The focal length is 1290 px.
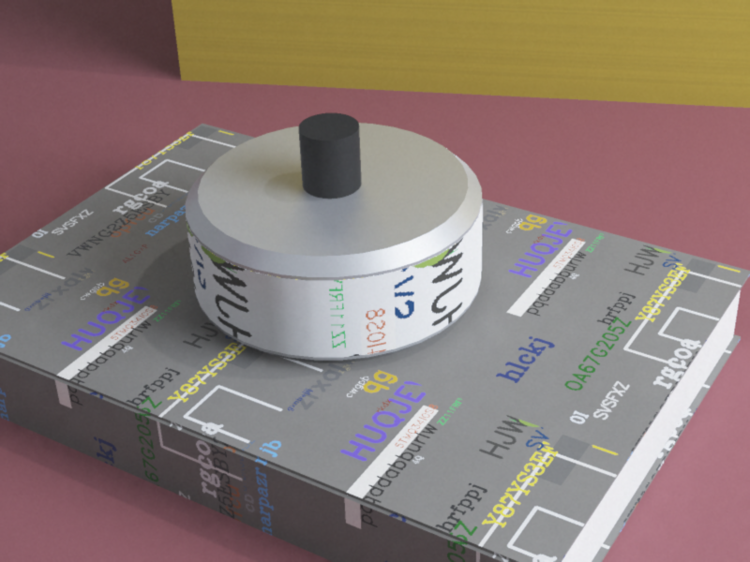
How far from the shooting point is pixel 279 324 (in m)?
0.347

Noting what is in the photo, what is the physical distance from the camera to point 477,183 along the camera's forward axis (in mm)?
373

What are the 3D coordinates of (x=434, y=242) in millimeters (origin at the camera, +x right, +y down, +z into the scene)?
(16, -10, 345)

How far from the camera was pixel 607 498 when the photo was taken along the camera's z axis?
32.2 centimetres

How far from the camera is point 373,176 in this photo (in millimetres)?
372

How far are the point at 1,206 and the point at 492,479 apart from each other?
0.251 metres

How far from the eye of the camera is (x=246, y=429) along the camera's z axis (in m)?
0.334

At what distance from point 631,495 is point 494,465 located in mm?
46

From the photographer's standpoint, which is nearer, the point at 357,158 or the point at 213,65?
the point at 357,158

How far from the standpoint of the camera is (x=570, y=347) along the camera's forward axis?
14.15 inches

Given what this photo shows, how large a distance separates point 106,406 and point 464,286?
10.4 centimetres

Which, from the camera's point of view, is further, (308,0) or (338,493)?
(308,0)

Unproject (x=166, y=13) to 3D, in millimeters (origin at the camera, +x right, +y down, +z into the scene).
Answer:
(-103, -132, 639)

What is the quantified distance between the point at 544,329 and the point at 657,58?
20.5cm

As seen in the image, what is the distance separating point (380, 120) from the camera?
1.755 feet

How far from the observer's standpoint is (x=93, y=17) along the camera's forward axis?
638mm

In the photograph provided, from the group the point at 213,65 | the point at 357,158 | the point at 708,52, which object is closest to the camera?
the point at 357,158

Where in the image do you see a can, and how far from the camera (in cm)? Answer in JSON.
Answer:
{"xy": [336, 251], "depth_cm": 33.9}
